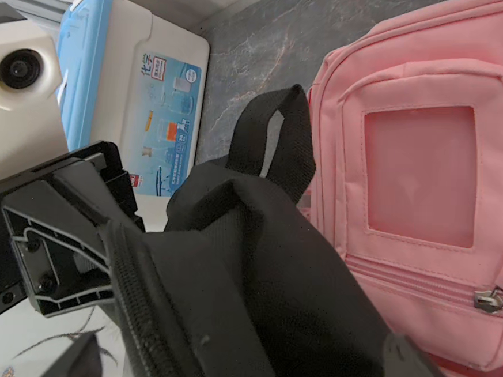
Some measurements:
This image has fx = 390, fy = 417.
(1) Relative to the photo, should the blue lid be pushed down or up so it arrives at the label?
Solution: Down.
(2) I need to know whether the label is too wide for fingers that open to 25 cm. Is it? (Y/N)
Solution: N.
